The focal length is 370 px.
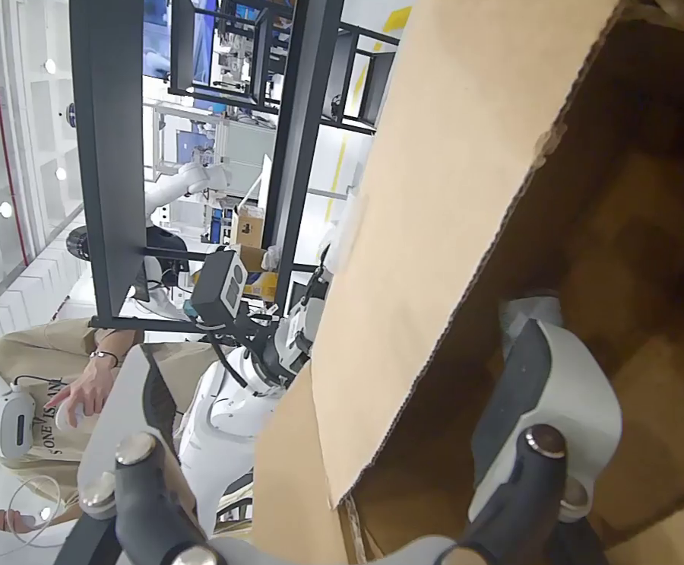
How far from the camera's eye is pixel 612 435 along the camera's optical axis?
7.2 centimetres

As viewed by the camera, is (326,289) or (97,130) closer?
(326,289)

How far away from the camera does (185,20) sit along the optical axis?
52.90 inches

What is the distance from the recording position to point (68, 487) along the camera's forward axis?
2.715 feet

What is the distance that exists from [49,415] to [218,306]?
32.89 inches

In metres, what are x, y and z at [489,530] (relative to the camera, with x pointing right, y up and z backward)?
(0.025, -0.043, -0.058)

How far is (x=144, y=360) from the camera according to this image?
106 mm

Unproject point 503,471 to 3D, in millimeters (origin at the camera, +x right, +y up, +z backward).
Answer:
(32, -38, -69)

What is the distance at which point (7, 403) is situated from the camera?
792 mm

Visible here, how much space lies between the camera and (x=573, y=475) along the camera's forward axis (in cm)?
7.2

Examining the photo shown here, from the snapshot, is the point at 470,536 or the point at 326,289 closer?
the point at 470,536

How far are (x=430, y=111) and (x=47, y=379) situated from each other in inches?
42.25

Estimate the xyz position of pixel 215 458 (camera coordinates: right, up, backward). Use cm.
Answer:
(-16.3, -23.0, -45.4)

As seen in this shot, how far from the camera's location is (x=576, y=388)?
7.5 centimetres

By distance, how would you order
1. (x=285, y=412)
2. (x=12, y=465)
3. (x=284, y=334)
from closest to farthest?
(x=285, y=412) → (x=284, y=334) → (x=12, y=465)

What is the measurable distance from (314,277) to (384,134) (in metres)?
0.208

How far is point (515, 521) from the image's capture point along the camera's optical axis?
58 millimetres

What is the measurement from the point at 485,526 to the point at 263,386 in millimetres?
368

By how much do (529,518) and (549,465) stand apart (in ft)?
0.036

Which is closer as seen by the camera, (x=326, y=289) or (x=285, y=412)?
(x=285, y=412)

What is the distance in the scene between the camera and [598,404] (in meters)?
0.074

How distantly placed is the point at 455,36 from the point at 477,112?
3.6cm

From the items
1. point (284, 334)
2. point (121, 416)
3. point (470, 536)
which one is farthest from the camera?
point (284, 334)
